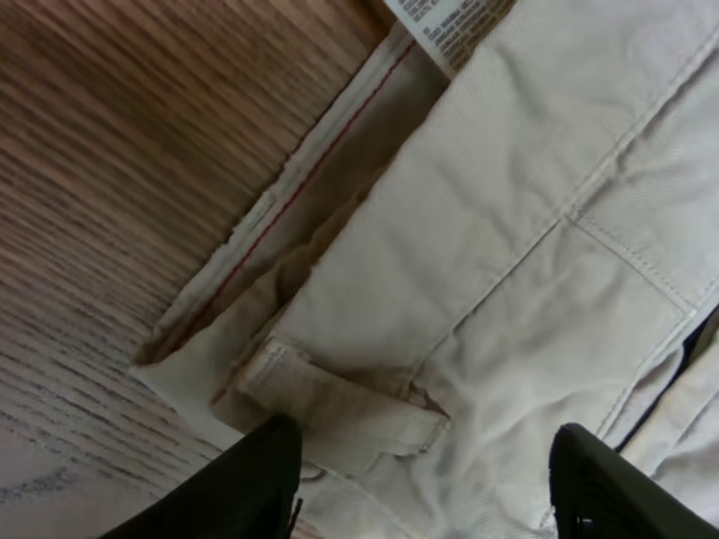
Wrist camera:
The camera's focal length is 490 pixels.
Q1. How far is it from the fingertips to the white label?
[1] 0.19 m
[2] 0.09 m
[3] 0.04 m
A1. [2] 0.09 m

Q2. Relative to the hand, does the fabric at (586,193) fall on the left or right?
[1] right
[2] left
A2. [1] right

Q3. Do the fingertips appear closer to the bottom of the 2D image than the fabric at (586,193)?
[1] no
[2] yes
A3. [2] yes

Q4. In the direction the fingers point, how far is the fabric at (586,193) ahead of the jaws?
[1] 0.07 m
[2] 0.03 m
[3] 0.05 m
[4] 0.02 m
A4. [2] 0.03 m

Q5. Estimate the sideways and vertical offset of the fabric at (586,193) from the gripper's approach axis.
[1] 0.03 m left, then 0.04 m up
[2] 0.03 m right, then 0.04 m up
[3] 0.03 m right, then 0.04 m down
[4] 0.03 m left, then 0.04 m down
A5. [2] 0.03 m right, then 0.04 m up

